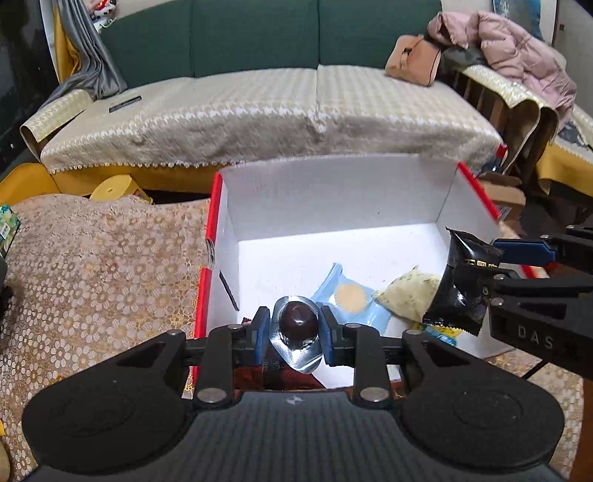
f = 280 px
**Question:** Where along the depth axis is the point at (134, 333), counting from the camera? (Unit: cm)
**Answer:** 26.6 cm.

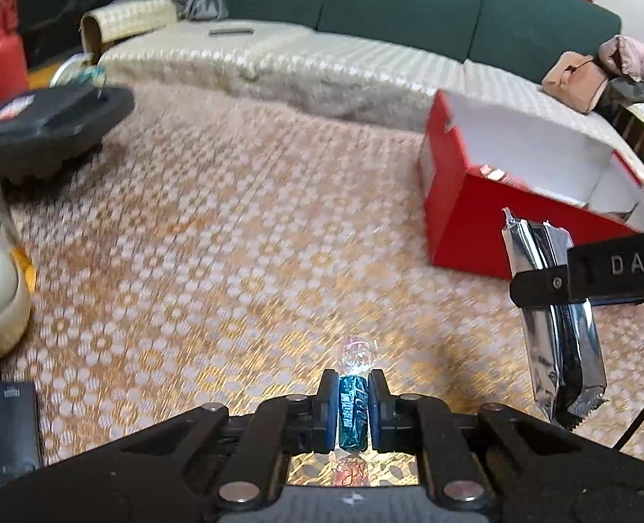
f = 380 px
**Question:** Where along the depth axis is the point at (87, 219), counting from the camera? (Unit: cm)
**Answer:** 35.6 cm.

